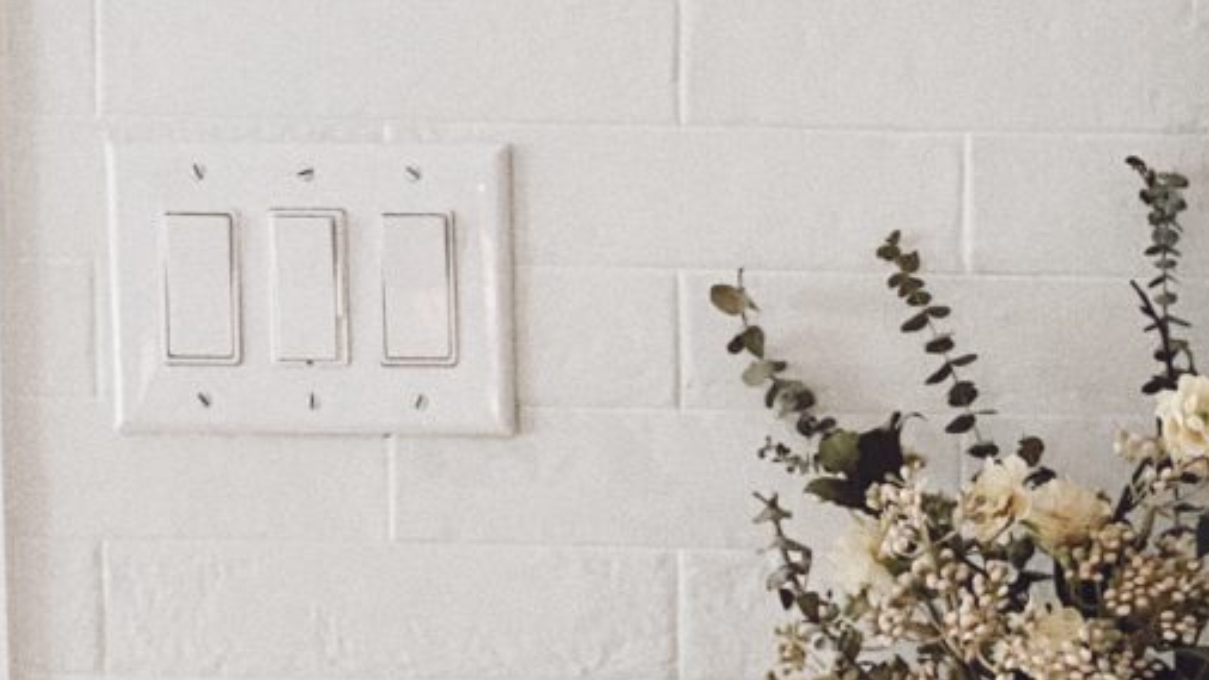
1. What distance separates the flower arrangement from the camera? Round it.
4 feet.
